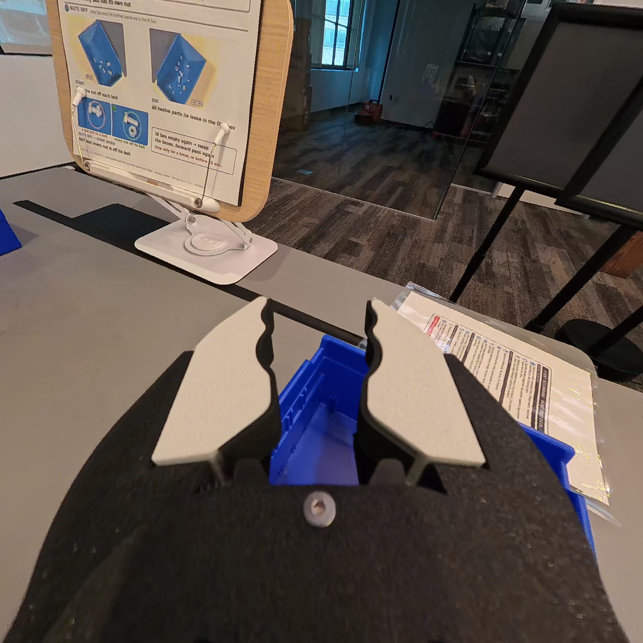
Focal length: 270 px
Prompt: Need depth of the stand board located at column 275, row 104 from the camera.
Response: 28.8 centimeters from the camera.

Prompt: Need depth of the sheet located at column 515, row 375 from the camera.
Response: 37.6 centimeters from the camera.

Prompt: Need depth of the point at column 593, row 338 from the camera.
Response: 143.2 centimeters from the camera.

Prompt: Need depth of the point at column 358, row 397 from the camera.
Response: 27.9 centimeters from the camera.

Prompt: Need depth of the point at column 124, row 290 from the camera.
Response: 41.2 centimeters from the camera.

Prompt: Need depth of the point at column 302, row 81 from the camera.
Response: 426.8 centimeters from the camera.

